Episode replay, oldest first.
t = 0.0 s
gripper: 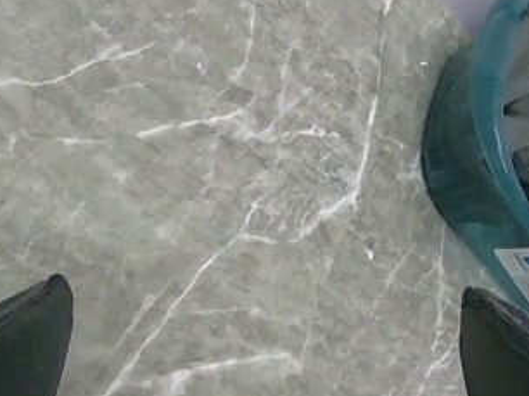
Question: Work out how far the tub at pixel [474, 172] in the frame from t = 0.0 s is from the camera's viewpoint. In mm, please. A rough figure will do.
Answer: 498

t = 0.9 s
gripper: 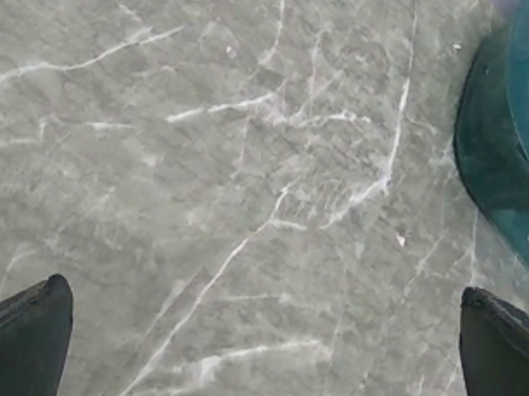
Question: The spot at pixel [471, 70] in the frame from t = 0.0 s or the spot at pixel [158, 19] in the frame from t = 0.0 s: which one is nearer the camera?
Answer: spot at pixel [158, 19] in the frame from t = 0.0 s

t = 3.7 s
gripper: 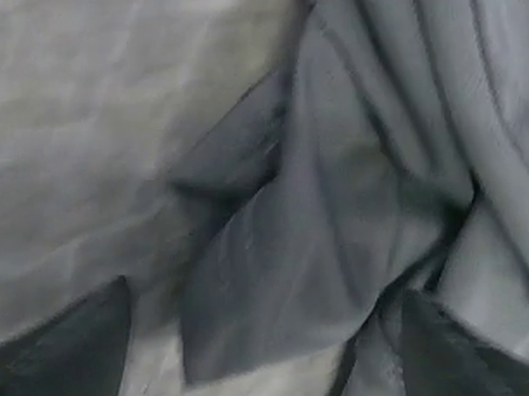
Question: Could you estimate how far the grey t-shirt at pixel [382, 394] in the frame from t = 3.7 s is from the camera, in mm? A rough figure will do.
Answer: 193

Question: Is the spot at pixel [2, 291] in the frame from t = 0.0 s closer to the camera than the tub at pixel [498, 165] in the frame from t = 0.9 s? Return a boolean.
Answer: true

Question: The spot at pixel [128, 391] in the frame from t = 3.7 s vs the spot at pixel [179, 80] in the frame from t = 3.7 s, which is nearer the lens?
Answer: spot at pixel [179, 80] in the frame from t = 3.7 s

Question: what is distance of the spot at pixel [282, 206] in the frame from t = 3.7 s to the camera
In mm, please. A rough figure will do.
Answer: 155

